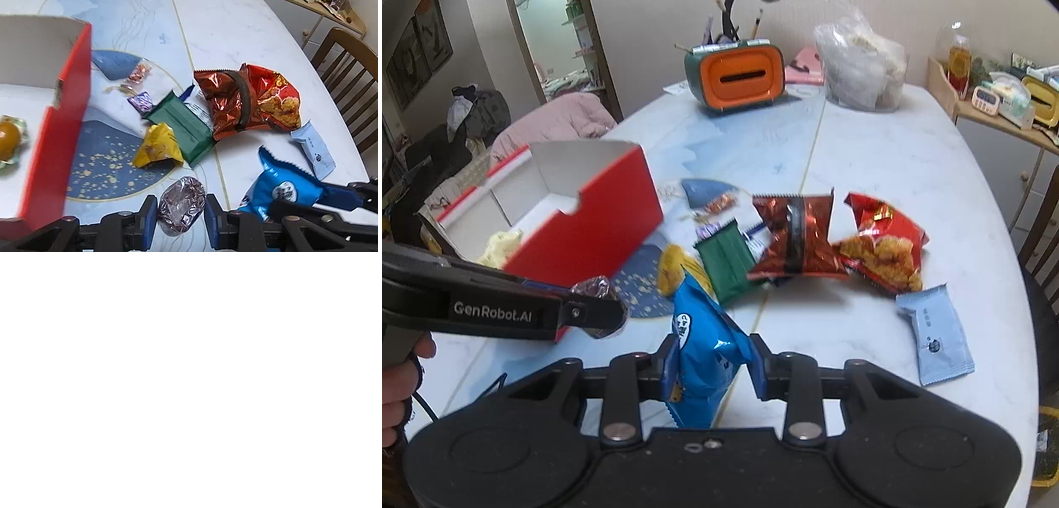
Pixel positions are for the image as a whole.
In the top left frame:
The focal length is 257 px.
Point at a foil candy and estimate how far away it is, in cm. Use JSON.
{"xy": [182, 207], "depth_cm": 13.8}
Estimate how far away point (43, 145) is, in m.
0.155
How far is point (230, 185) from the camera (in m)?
0.291
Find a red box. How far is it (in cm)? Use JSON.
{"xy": [53, 152], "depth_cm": 18.0}
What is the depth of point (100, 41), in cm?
38.3
